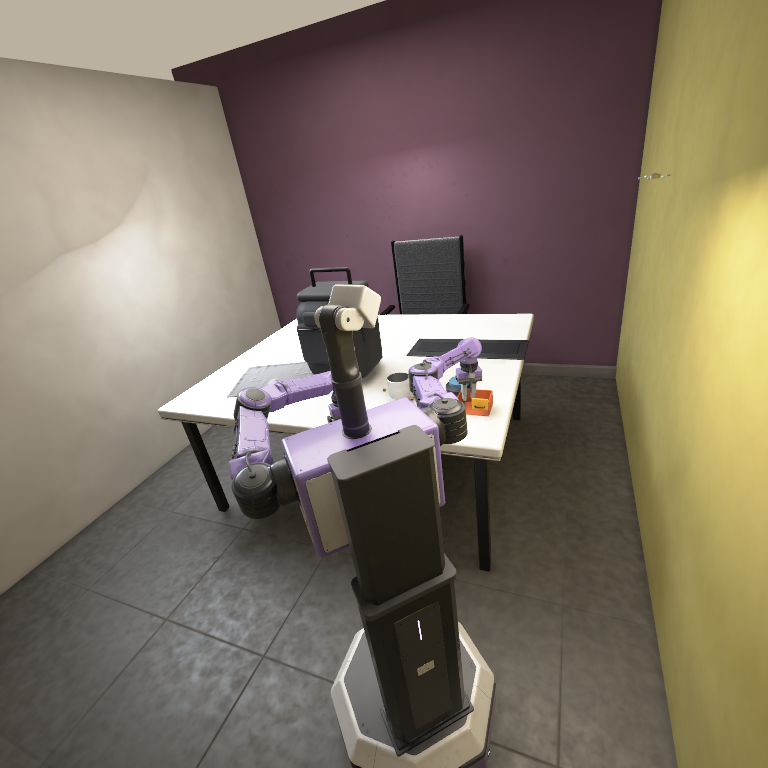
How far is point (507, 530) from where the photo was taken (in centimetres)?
209.5

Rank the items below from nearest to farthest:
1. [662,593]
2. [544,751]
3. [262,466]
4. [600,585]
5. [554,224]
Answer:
[262,466]
[544,751]
[662,593]
[600,585]
[554,224]

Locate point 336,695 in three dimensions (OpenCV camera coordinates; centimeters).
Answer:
(-15.2, 99.4, 134.6)

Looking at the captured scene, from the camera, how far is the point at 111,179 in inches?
101.16

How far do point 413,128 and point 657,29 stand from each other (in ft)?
4.748

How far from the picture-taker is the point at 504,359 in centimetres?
211.5

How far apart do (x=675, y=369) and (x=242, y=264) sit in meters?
3.258

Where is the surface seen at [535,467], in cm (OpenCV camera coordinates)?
(88.8, 48.9, 247.2)

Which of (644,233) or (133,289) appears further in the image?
(133,289)

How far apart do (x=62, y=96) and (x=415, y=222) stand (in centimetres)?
223.8

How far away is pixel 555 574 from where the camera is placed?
72.71 inches

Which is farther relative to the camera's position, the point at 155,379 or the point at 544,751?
the point at 155,379

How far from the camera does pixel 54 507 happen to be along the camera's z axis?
2380mm

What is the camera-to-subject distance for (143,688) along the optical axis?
1.659 meters

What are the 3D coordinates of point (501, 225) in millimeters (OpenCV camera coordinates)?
(848, -1143, 3043)

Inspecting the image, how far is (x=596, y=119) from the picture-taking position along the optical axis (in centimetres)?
256.5

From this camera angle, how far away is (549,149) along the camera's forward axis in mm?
2723

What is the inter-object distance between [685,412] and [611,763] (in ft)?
3.597

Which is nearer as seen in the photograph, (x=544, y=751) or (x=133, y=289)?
(x=544, y=751)

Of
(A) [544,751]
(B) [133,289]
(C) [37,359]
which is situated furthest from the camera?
(B) [133,289]

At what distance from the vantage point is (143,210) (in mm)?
2773

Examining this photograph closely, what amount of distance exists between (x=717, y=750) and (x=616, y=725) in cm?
45.8

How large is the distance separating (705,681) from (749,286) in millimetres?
977
